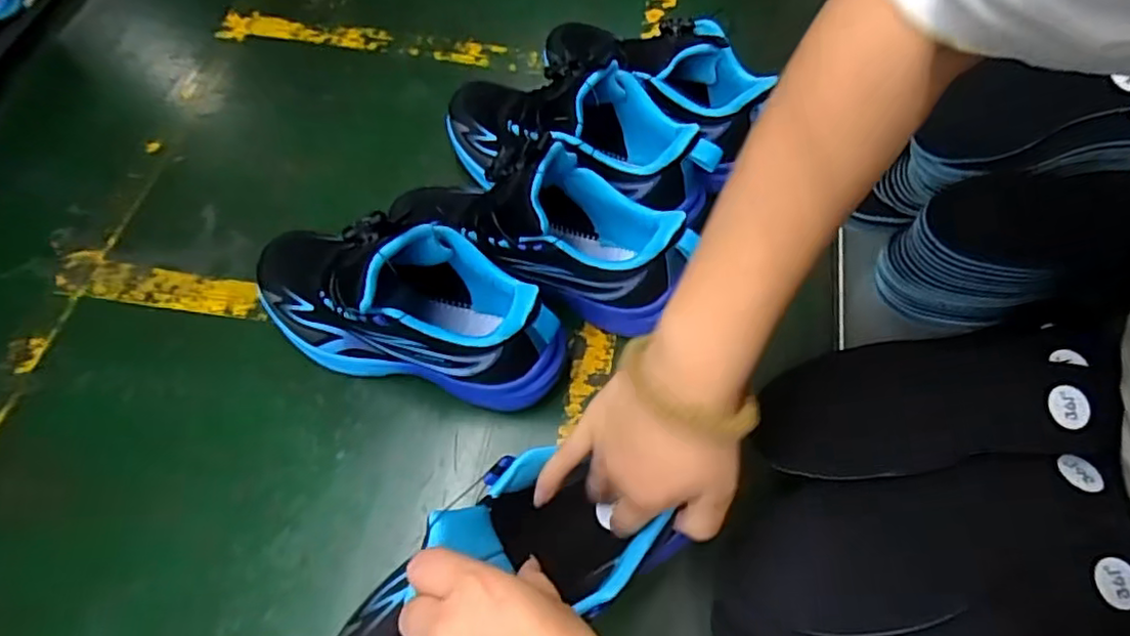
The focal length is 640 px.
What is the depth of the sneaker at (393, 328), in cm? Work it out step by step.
Edge pixels: (256, 266), (567, 342)
Physical size across the line of sight ~ 21.6 cm
Size in pixels = sqrt((567 - 256)**2 + (342 - 266)**2) = 320 px
Distance = focal length * physical size / size in pixels = 640 * 21.6 / 320 = 43.2 cm
